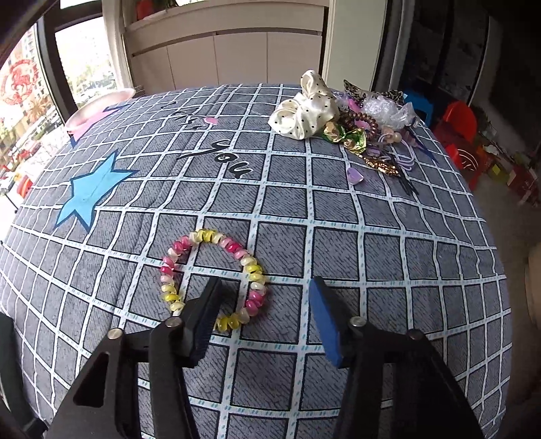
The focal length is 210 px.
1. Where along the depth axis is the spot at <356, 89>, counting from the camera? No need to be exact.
26 centimetres
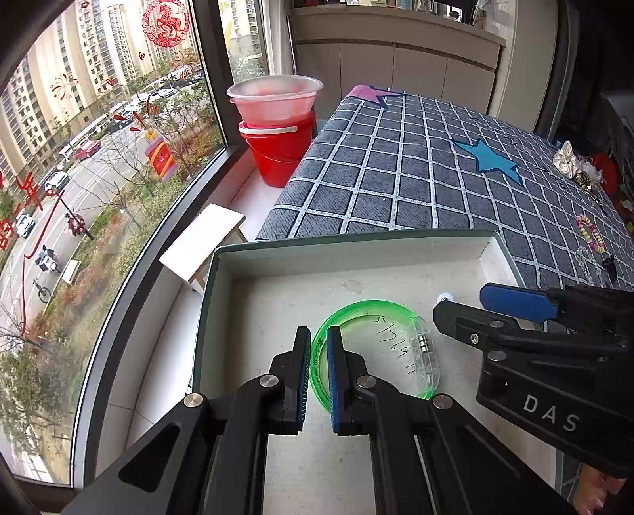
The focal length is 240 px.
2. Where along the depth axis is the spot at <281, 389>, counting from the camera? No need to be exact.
8 centimetres
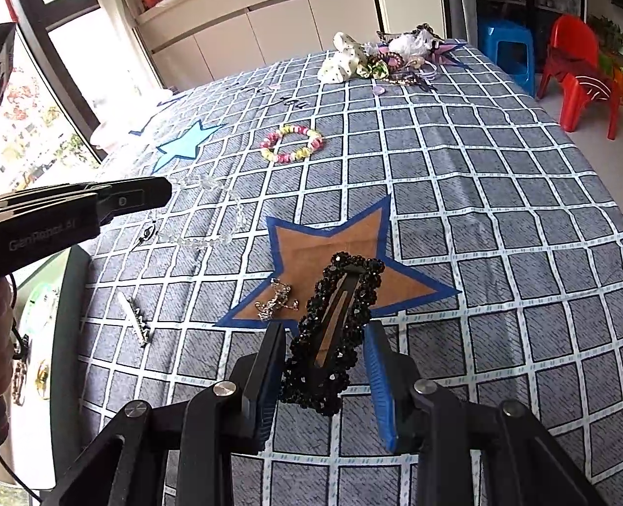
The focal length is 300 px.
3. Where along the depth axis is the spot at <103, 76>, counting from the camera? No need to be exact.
105 centimetres
